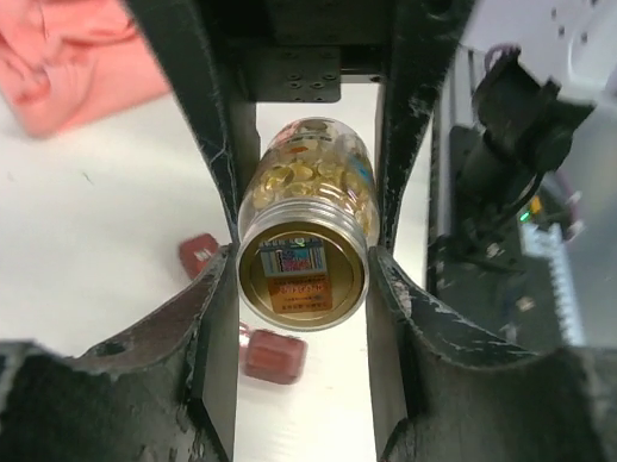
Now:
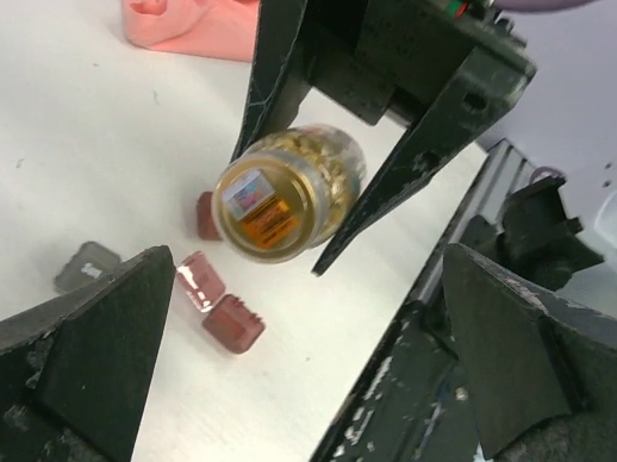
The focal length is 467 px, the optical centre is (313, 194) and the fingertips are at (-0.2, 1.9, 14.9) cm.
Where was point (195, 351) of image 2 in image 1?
[253, 403]
